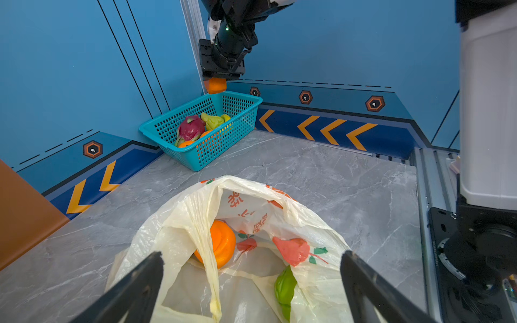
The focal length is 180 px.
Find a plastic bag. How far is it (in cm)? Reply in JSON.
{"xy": [202, 294], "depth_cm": 30.0}
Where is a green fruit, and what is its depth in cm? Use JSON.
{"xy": [286, 281], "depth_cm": 24.8}
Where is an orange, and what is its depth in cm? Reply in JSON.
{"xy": [221, 232], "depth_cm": 32.6}
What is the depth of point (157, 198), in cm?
48.0
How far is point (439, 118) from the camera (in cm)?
45.4
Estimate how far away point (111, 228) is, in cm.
42.7
